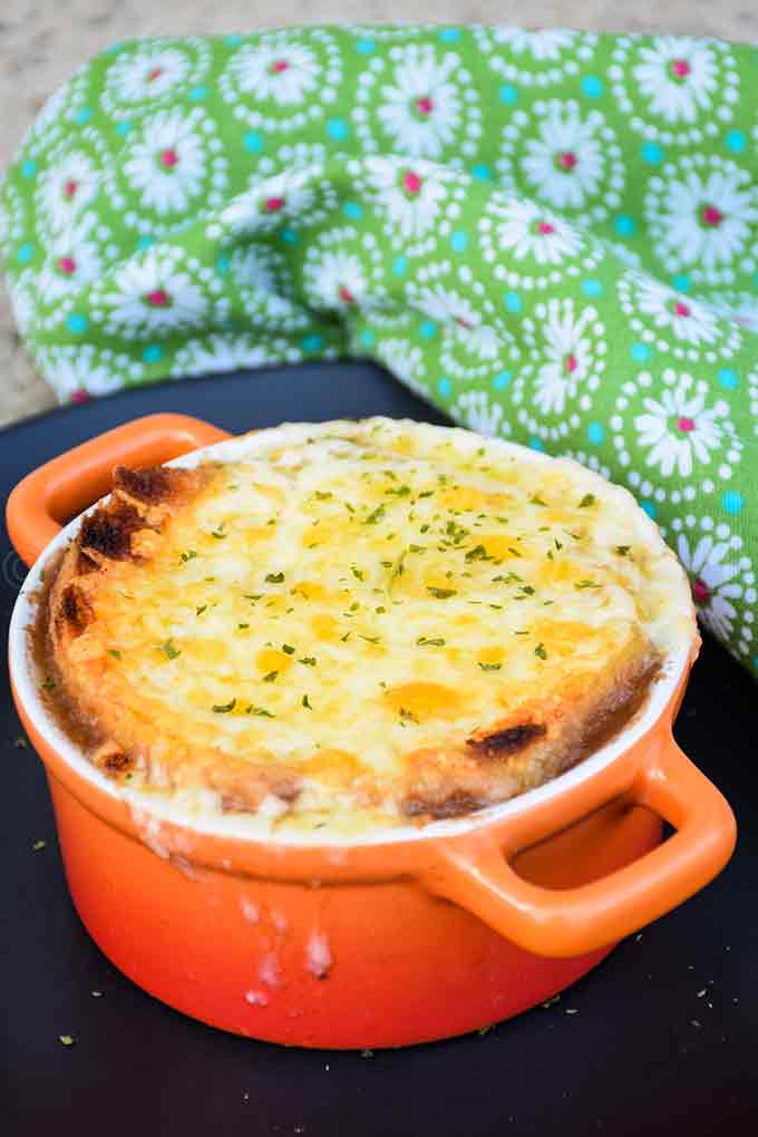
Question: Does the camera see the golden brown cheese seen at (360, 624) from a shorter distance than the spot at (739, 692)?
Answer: Yep

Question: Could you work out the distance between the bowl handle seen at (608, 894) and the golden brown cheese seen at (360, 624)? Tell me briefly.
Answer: I'd say 0.070 metres.

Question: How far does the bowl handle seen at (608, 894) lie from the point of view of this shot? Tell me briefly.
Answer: About 0.343 metres.

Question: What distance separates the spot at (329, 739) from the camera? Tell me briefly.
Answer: Roughly 0.361 metres.

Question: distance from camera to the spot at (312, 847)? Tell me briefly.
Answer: Approximately 0.344 metres.

